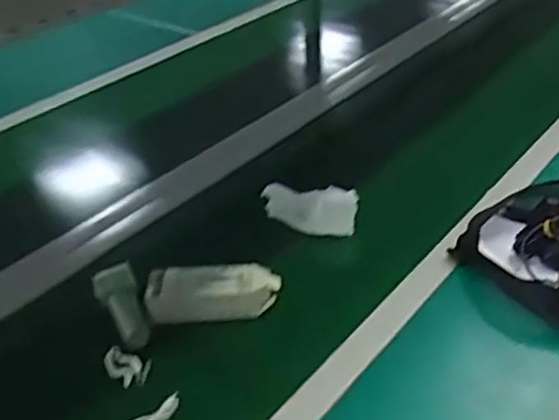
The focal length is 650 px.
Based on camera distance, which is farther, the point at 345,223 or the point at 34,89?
the point at 34,89

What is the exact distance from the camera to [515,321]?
741 mm

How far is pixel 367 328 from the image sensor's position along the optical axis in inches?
29.34

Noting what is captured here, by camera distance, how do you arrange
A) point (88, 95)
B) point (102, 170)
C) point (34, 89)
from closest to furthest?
point (34, 89) < point (88, 95) < point (102, 170)

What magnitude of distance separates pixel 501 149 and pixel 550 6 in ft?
2.712

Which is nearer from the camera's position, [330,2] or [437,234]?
[437,234]

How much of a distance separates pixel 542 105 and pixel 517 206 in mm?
649

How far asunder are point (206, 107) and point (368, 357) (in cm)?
109.5

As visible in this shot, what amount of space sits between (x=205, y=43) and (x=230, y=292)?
874 millimetres

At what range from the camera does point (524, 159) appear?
1024mm

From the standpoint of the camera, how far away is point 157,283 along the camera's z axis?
776mm

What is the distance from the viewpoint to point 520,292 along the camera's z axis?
769mm

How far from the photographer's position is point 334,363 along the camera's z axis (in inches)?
27.81

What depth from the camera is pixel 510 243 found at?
2.691ft

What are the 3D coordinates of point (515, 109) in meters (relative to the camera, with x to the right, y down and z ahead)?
(0.495, -0.209, 1.339)

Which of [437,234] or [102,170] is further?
[102,170]

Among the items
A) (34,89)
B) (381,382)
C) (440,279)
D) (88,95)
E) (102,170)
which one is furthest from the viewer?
(102,170)

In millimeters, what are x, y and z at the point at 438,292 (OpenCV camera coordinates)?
(195, 101, 788)

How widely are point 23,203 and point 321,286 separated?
0.642 metres

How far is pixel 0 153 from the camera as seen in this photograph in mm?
1247

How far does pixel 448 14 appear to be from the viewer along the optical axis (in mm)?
1523

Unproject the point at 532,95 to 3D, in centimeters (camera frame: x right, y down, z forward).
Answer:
(54.1, -24.4, 136.6)

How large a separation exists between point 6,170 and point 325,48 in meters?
0.962
